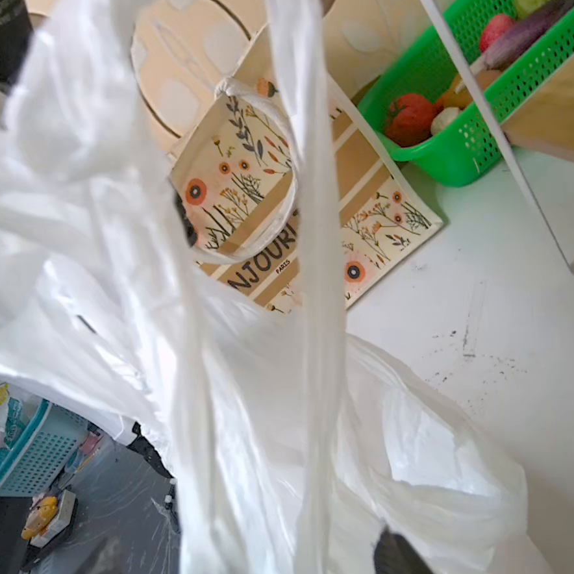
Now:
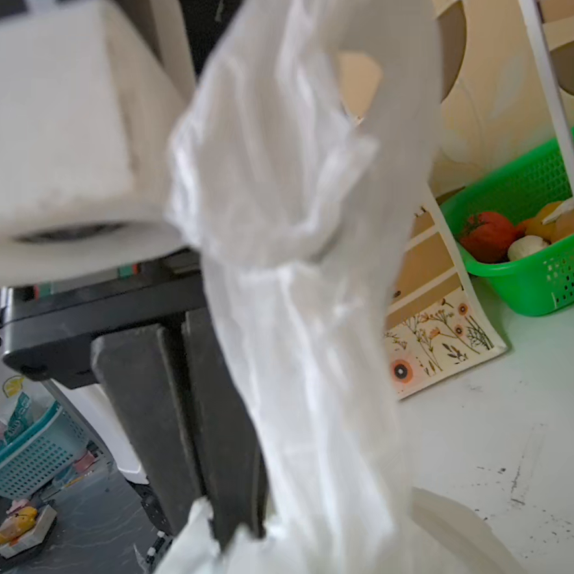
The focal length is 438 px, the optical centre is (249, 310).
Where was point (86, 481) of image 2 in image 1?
[96, 459]
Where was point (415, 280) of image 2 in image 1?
[350, 182]
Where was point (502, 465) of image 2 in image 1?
[453, 329]
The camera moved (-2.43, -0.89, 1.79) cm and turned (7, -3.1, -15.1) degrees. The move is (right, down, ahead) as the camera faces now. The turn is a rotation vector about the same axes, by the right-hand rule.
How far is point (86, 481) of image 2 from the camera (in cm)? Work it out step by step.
Match in image 1: (96, 459)
Lens distortion: small, but non-square pixels can throw off triangulation
Depth by eye ≈ 84.4 cm
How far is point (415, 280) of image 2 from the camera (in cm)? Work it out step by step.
Match in image 1: (350, 182)
Lens distortion: small, but non-square pixels can throw off triangulation
Depth by eye ≈ 52.5 cm
